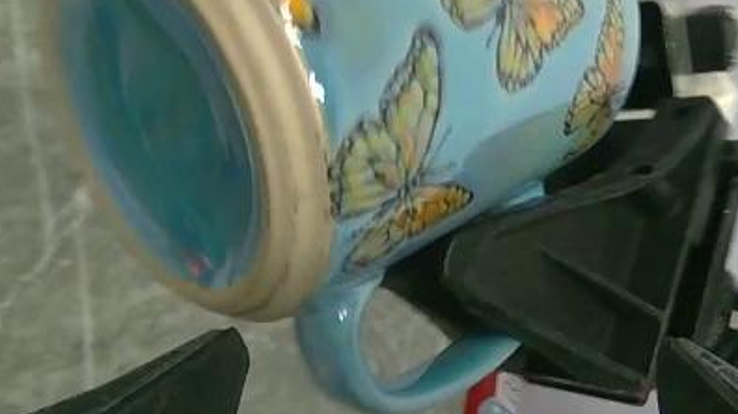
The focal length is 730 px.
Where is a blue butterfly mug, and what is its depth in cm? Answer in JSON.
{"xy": [327, 62], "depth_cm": 11.0}
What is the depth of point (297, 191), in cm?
11.3
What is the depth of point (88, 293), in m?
0.515
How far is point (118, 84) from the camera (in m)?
0.135
